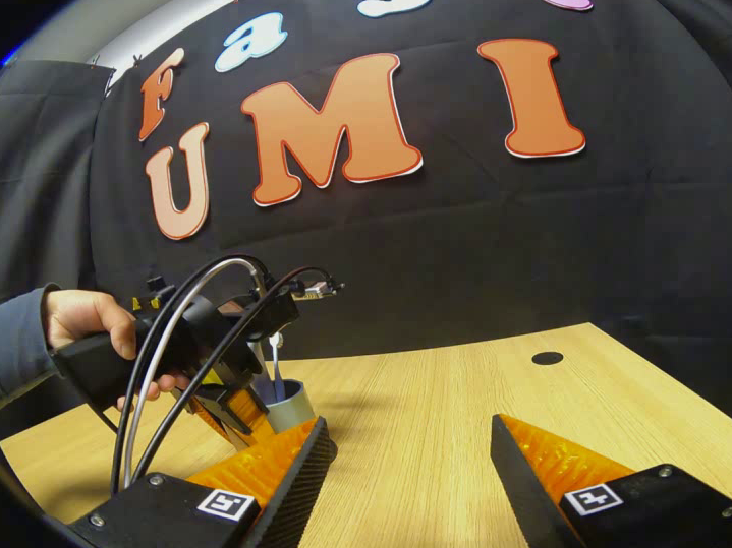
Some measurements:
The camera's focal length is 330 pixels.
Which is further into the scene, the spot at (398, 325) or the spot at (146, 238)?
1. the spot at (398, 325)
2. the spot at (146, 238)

2

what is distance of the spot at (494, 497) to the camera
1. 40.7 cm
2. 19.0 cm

2

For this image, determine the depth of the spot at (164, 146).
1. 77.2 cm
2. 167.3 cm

1

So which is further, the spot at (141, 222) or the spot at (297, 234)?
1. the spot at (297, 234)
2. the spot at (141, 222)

2

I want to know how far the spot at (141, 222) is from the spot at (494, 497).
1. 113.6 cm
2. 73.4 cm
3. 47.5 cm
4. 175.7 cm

1

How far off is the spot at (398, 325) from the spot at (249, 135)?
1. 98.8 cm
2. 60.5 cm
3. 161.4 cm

2

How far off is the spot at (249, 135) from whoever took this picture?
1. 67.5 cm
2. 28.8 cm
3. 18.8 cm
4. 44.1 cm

1

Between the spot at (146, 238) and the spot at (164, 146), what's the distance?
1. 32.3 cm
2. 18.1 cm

1

